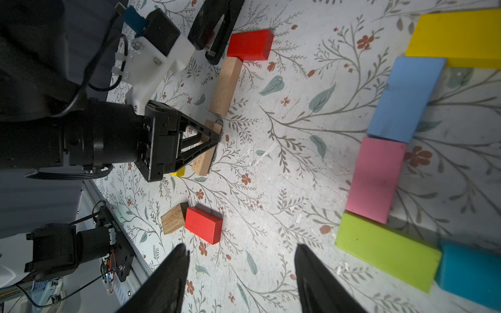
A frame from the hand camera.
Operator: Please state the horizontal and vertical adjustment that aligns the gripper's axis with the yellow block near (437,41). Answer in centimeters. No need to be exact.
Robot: 14cm right; 10cm up
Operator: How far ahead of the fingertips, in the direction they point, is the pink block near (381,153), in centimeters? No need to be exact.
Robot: 6cm
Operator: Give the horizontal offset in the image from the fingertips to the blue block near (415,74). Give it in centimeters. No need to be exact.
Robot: 13cm right
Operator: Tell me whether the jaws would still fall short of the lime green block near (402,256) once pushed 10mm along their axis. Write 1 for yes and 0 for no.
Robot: 1
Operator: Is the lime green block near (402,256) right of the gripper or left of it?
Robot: right
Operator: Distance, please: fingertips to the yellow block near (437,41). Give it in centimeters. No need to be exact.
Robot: 19cm
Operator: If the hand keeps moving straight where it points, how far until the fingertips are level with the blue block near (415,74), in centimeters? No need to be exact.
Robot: 8cm
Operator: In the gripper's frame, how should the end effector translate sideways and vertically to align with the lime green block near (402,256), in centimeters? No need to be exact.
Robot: 12cm right; 3cm down
